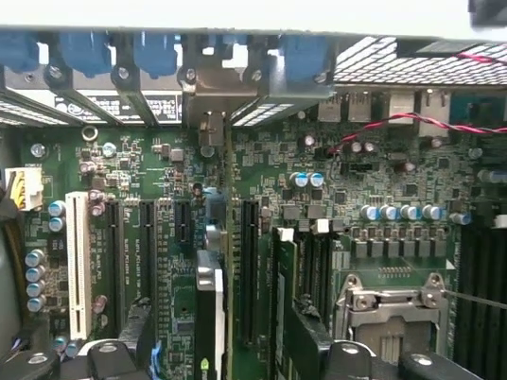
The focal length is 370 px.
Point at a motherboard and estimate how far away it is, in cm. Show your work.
Position in the image: (314, 216)
Edges: (29, 285), (459, 239)
Span in pixels = √((459 - 29)² + (285 - 239)²) = 432 px
True span ≈ 27.0 cm
Depth = focal length × true span / span in pixels = 370 × 27.0 / 432 = 23.1 cm
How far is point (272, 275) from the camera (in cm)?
23.2
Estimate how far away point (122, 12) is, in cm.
7.2
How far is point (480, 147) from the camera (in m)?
0.235
